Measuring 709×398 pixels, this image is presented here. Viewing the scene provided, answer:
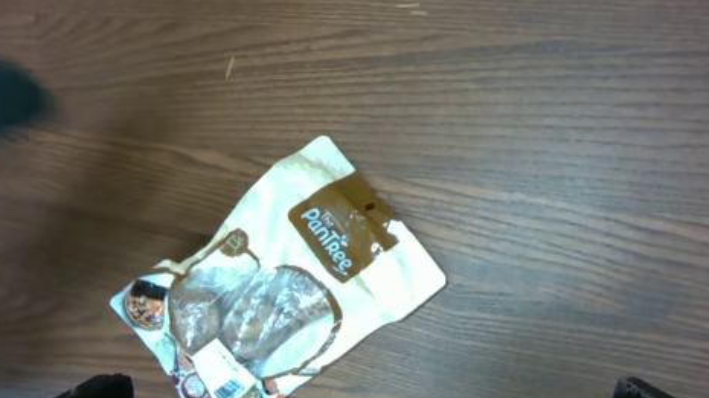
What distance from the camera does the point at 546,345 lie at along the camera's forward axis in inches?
13.23

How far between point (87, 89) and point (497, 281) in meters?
0.434

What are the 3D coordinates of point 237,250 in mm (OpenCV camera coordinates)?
(-92, 41, 389)

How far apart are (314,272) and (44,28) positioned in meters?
0.415

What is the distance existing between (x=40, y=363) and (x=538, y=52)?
518 mm

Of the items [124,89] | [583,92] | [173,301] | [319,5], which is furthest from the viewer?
[124,89]

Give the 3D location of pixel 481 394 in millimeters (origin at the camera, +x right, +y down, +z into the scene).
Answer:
(90, 139, 343)

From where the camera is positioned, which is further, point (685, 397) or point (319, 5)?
point (319, 5)

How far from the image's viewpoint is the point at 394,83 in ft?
1.332

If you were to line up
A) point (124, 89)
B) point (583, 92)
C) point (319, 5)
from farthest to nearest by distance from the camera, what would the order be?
point (124, 89) → point (319, 5) → point (583, 92)

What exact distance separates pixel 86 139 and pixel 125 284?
153 mm

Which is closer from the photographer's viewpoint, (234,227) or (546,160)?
(546,160)

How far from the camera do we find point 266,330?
0.367 metres

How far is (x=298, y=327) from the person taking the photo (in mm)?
366

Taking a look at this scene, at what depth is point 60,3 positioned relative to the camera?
53.5 cm

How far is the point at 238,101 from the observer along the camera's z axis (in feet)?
1.468

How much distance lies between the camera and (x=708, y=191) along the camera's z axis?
324 millimetres

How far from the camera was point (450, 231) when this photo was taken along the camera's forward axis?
0.371m

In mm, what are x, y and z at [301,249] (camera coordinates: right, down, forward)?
(-40, 38, 374)

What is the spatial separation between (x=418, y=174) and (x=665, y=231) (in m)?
0.176

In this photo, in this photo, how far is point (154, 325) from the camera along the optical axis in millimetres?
398

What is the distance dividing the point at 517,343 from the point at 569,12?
0.249 metres
